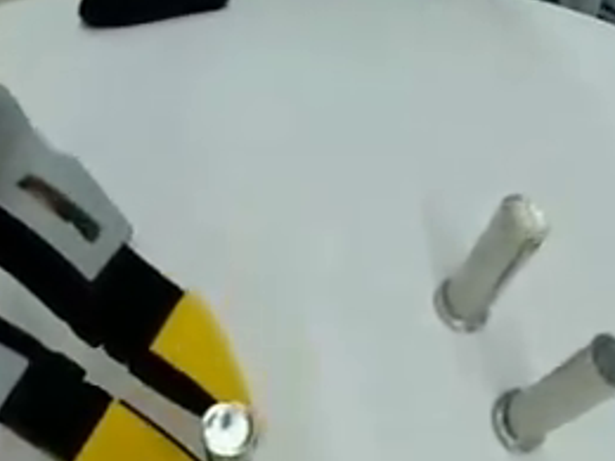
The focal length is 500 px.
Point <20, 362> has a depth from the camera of 10.1 cm.
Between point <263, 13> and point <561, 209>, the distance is 24.2 cm.
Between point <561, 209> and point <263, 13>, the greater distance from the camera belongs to point <263, 13>.
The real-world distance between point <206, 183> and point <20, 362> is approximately 14.9 cm.
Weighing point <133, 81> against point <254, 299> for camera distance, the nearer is point <254, 299>.
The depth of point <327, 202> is 23.9 cm.
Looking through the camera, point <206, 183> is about 23.9 cm away.
